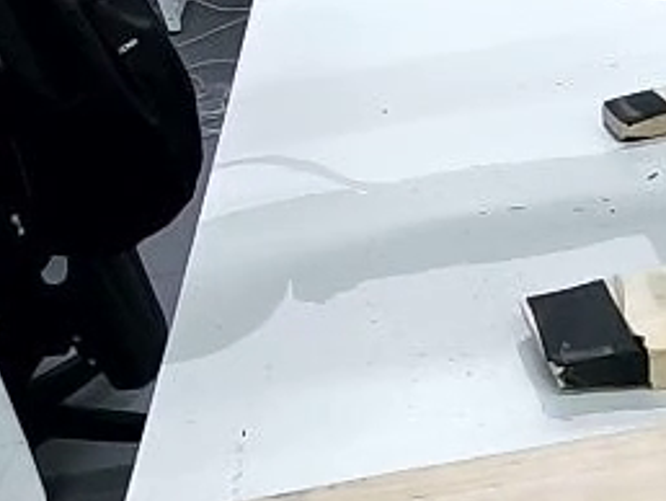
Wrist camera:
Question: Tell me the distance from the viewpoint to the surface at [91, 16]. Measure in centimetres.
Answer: 78.3cm

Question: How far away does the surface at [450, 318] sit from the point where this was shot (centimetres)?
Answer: 28.4cm

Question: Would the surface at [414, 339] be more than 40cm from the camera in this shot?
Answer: no

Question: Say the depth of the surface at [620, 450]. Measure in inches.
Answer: 7.9in

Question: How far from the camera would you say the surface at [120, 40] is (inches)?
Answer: 31.5in

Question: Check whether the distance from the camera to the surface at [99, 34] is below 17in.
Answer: no

